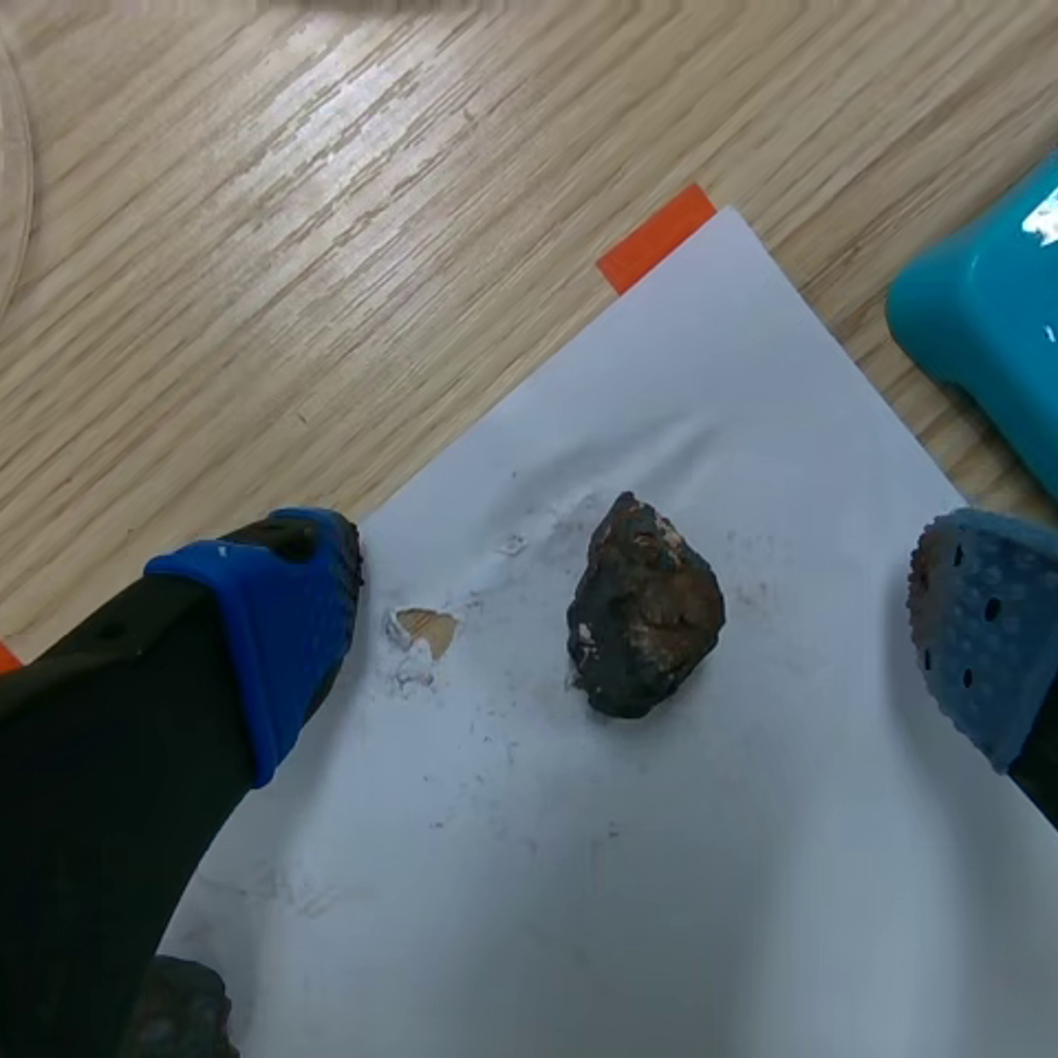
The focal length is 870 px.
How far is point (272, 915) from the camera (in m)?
0.119
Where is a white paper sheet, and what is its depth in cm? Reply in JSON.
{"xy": [783, 865], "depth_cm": 12.6}
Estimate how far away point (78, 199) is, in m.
0.117
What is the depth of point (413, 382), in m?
0.122
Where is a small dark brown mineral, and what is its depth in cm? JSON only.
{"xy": [646, 616], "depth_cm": 10.4}
